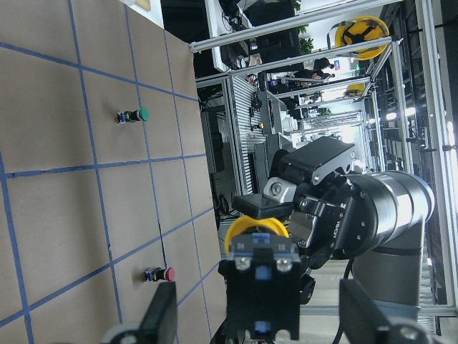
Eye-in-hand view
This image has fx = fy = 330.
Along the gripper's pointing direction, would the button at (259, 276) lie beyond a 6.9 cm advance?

no

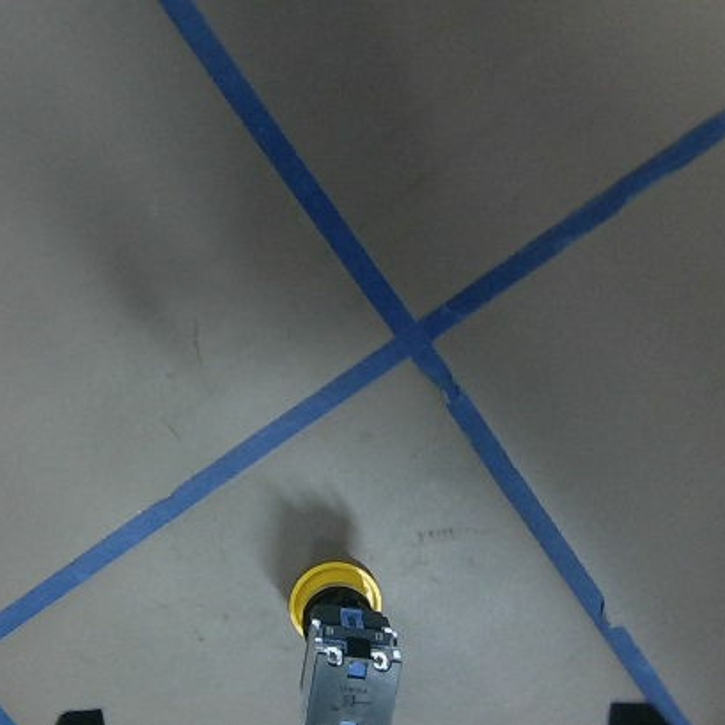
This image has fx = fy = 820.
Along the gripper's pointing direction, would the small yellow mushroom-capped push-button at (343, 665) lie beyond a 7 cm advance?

yes

